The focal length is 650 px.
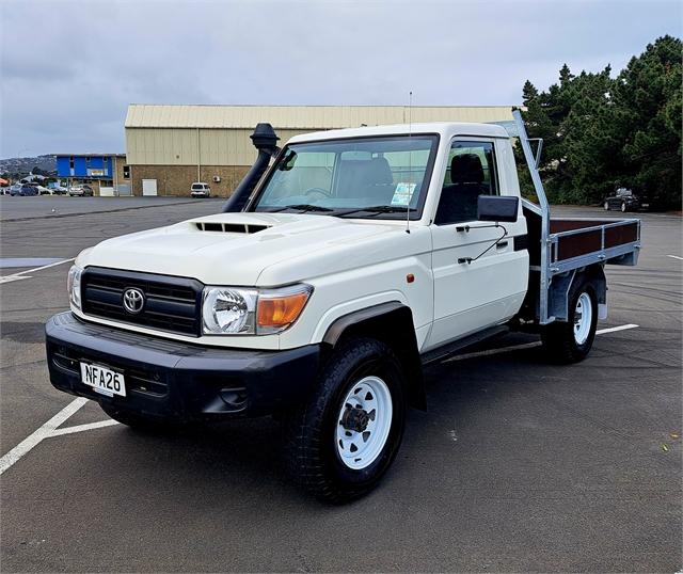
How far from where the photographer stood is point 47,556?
3.16 meters

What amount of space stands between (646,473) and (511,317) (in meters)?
1.80

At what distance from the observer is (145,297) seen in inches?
139

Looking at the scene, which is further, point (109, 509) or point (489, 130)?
point (489, 130)

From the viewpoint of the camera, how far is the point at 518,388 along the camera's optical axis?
5.72m

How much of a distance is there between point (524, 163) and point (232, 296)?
14.5 ft

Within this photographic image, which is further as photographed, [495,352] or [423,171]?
[495,352]

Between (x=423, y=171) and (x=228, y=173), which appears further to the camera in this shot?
(x=228, y=173)

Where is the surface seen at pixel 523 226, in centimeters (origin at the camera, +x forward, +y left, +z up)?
(534, -149, 49)

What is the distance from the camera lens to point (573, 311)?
6129mm

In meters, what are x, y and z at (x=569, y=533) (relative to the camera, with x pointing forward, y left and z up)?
(3.35, -1.17, -1.27)

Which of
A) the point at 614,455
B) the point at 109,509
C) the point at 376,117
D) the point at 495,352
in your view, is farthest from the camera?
the point at 376,117

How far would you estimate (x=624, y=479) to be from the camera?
3.98m

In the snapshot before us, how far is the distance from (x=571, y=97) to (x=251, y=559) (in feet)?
165

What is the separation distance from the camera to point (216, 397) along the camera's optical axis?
3.17 m

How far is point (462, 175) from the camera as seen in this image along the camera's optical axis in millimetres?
4691

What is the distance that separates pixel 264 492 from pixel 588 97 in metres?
43.4

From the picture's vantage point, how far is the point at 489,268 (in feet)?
15.9

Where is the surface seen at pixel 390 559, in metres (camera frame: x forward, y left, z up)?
(3.13, -0.23, -1.31)

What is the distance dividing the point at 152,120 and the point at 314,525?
225ft

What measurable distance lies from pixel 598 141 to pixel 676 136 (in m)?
4.79

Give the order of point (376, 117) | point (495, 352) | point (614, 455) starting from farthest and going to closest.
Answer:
point (376, 117), point (495, 352), point (614, 455)

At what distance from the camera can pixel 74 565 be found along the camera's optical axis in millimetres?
3074
